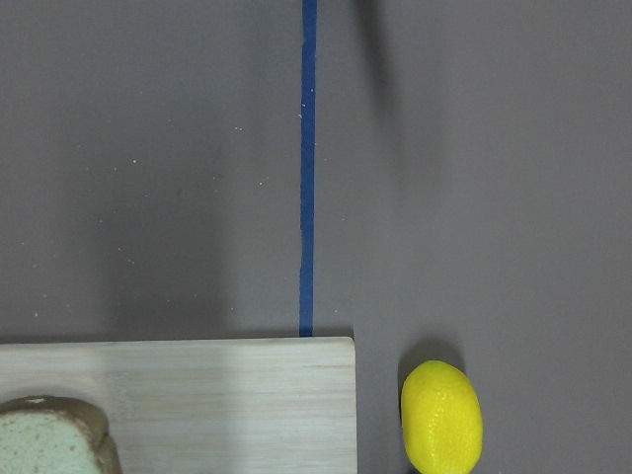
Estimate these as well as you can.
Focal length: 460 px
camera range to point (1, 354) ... 32.5 centimeters.
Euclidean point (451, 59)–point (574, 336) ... 22.7 centimeters.
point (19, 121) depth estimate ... 32.5 centimeters.
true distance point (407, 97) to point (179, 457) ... 31.1 centimeters.
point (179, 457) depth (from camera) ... 33.5 centimeters.
